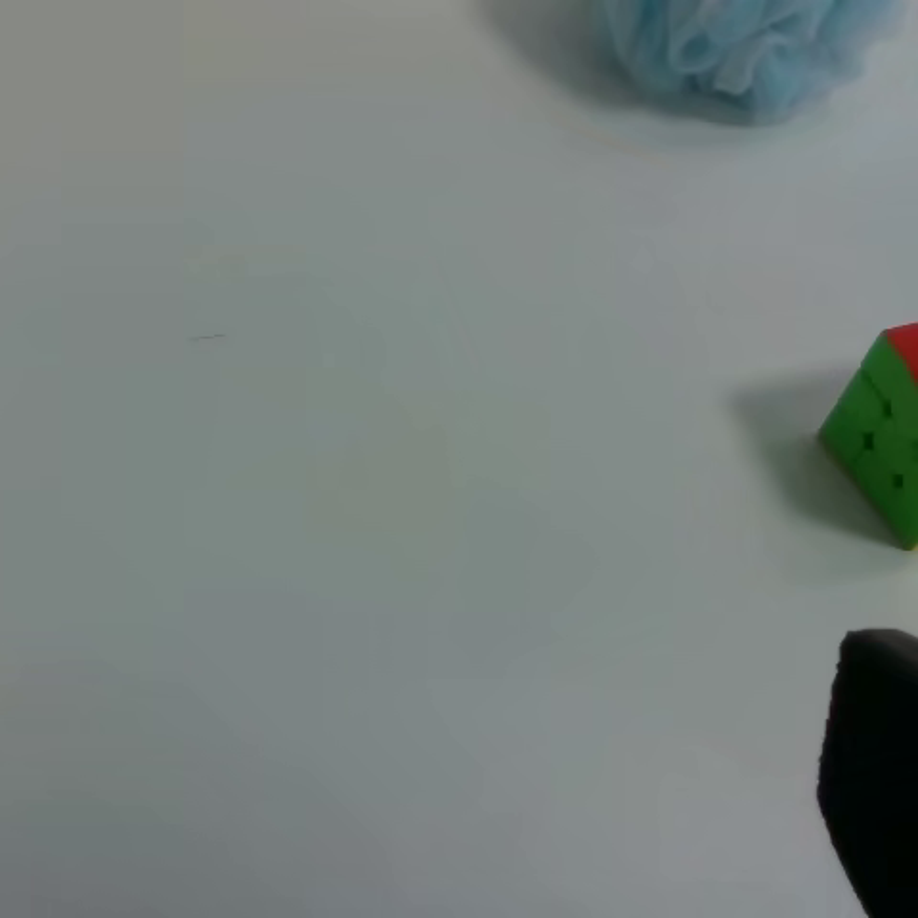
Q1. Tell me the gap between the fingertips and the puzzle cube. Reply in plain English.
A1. About 35.2 centimeters straight-line.

